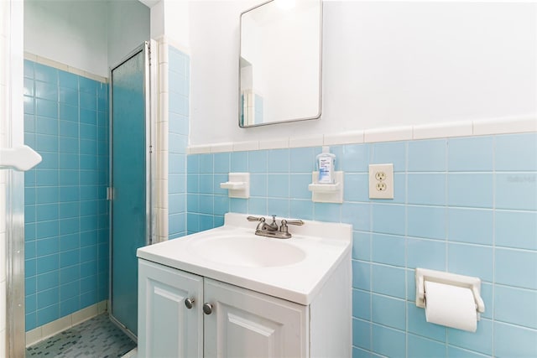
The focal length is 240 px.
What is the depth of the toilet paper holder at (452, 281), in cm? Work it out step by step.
Endpoints: (416, 287), (480, 293)
Real size ≈ 21.1 cm
Size in pixels = √((480 − 416)² + (293 − 287)²) = 64 px
Distance from the camera = focal length × real size ÷ size in pixels = 240 × 21.1 ÷ 64 = 79.1 cm
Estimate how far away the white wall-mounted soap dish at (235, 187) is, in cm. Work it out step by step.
Endpoints: (220, 185), (249, 185)
Real size ≈ 14.6 cm
Size in pixels = 249 − 220 = 29 px
Distance from the camera = focal length × real size ÷ size in pixels = 240 × 14.6 ÷ 29 = 120.8 cm
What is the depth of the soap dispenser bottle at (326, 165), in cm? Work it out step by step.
Endpoints: (325, 146), (325, 184)
Real size ≈ 14.9 cm
Size in pixels = 184 − 146 = 38 px
Distance from the camera = focal length × real size ÷ size in pixels = 240 × 14.9 ÷ 38 = 94.1 cm
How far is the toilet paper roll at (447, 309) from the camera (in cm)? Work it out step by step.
Endpoints: (425, 307), (476, 307)
Real size ≈ 14.8 cm
Size in pixels = 476 − 425 = 51 px
Distance from the camera = focal length × real size ÷ size in pixels = 240 × 14.8 ÷ 51 = 69.6 cm
